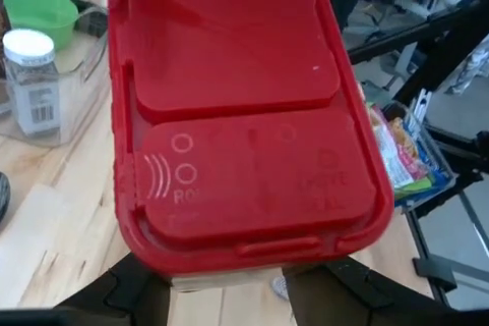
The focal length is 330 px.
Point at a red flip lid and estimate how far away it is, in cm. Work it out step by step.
Pixel: (241, 132)
Endpoints: (114, 146), (373, 134)
Apparent span = √((373 - 114)² + (146 - 134)²) = 259 px
Real span ≈ 4.6 cm
Distance from the camera = focal length × real span / apparent span = 330 × 4.6 / 259 = 5.9 cm
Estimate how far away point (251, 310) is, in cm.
33.1
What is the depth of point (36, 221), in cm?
32.5
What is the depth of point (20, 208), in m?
0.329
